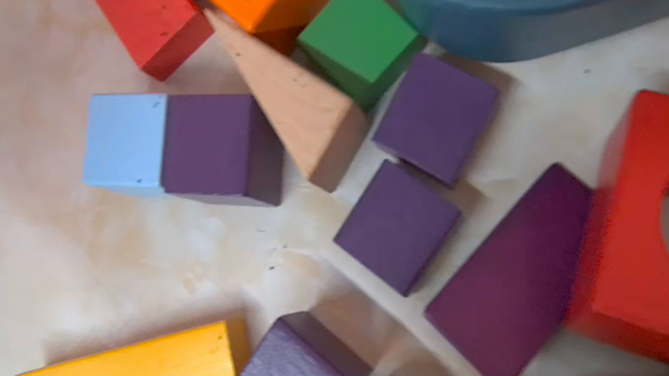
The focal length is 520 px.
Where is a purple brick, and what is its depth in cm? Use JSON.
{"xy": [500, 304], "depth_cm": 14.7}
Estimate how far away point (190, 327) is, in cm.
19.1
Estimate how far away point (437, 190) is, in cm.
17.3
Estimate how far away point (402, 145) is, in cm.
16.2
